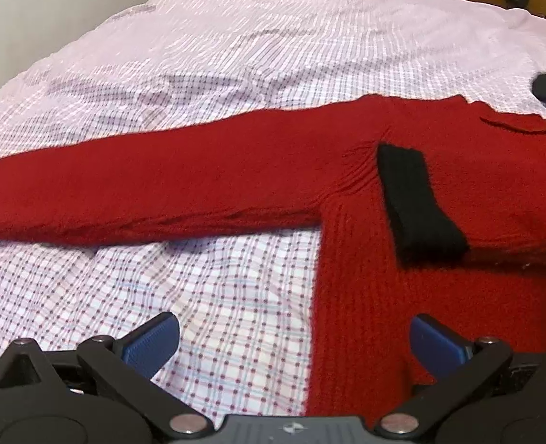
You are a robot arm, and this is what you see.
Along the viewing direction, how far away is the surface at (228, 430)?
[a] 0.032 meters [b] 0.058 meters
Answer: b
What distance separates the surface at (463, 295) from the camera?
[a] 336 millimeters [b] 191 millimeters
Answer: b
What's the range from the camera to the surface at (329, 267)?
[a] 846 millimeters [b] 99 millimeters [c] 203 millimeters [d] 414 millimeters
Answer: c
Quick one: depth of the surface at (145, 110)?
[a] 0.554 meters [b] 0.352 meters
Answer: b
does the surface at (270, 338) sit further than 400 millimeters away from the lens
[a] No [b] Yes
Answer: a
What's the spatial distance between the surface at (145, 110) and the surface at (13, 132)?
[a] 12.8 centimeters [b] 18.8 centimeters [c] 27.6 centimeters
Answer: b
